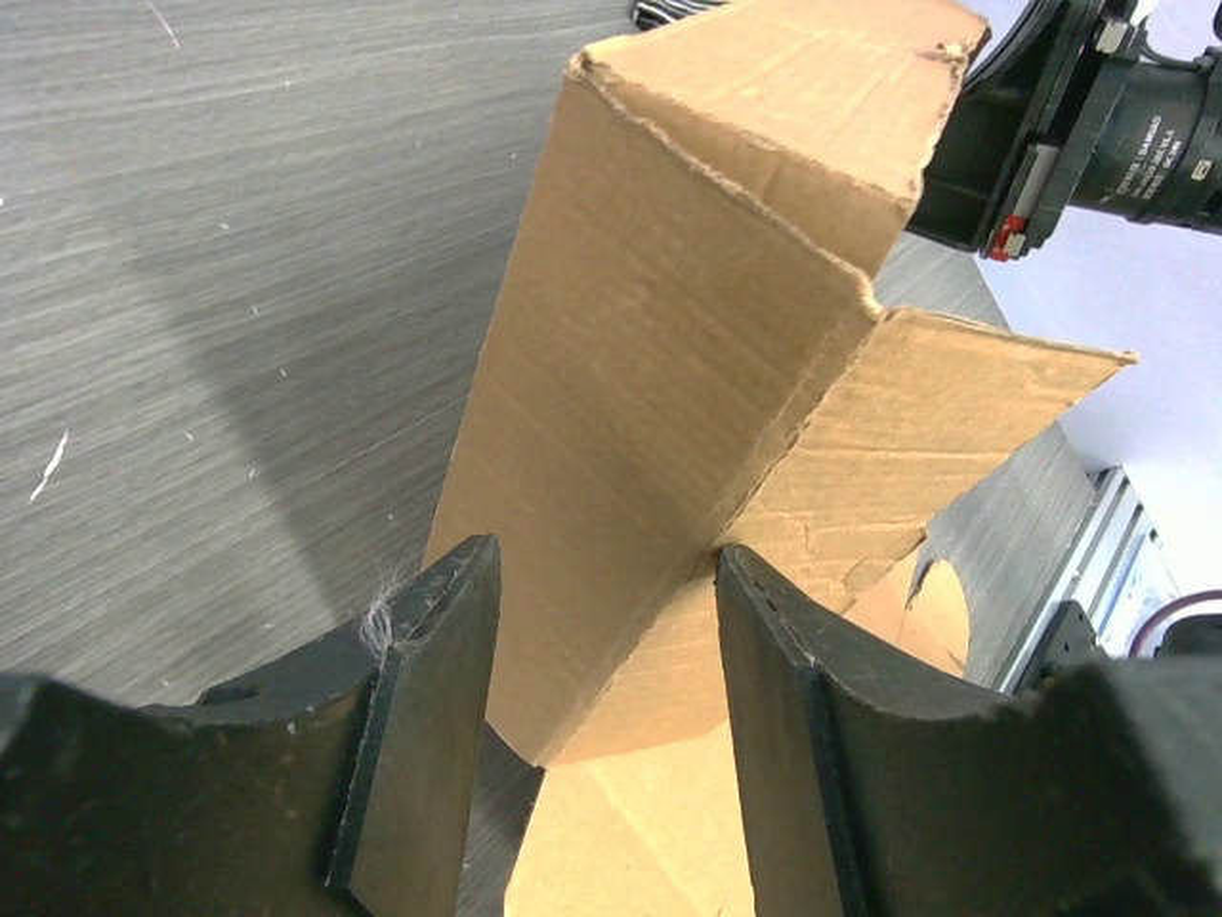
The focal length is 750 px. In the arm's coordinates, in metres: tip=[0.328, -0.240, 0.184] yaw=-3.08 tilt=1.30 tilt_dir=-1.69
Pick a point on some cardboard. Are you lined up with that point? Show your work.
Cardboard: at (697, 381)
Going straight down, the gripper lands at: (353, 634)
Error right in the image ~ -0.002 m
Error up in the image ~ 0.023 m
Image right, in the arm's axes = (cos(yaw), sin(yaw)) = (cos(-3.08), sin(-3.08)) = (-0.998, -0.062)
Image up, in the arm's axes = (-sin(yaw), cos(yaw)) = (0.062, -0.998)
Move = error right * image right + error up * image up = -0.002 * (-0.998, -0.062) + 0.023 * (0.062, -0.998) = (0.003, -0.023) m
Target = tip + move = (0.328, -0.240) + (0.003, -0.023) = (0.331, -0.263) m
Distance to move = sqrt(0.003**2 + (-0.023)**2) = 0.023 m
Lined up (within 0.02 m)? 0.023 >= 0.02, so no
